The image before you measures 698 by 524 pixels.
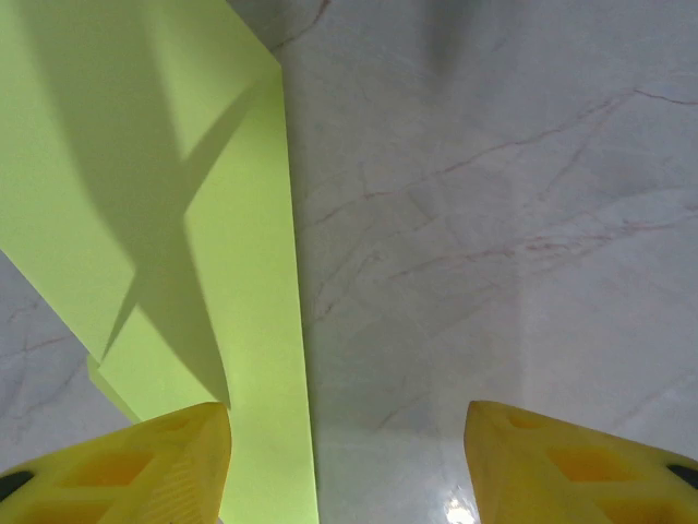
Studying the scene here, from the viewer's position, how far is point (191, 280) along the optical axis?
126 mm

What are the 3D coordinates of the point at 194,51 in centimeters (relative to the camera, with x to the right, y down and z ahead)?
(-4.4, -6.2, 12.5)

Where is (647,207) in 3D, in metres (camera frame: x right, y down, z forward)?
(0.082, -0.015, 0.115)

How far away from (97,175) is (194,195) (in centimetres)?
3.2

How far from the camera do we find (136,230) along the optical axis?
12.7cm

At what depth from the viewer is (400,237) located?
0.397ft

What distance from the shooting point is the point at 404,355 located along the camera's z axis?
121 millimetres

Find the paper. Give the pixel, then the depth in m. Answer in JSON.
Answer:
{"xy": [245, 329], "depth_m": 0.124}

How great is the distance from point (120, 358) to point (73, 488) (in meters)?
0.074

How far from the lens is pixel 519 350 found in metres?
0.118

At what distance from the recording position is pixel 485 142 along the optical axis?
119 mm

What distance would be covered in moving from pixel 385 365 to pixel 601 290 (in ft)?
0.205

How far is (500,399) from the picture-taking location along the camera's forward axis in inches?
4.66

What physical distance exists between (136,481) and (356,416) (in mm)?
70

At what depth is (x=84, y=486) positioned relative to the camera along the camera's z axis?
66 millimetres
